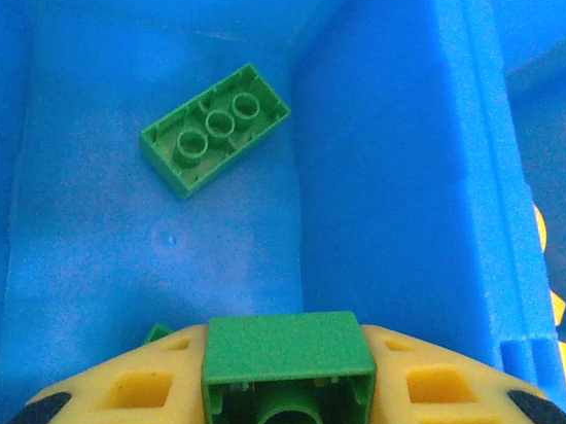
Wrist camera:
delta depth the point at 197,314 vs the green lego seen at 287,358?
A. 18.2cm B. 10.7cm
B
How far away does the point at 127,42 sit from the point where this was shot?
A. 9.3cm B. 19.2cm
B
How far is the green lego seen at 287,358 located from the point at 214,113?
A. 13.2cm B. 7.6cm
A
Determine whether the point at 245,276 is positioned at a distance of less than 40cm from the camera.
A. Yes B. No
A
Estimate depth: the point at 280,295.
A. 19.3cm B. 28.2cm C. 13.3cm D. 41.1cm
A
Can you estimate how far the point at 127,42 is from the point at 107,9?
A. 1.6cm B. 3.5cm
A
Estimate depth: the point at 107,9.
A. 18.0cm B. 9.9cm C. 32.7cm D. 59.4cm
A
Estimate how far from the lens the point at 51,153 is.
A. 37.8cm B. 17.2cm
B
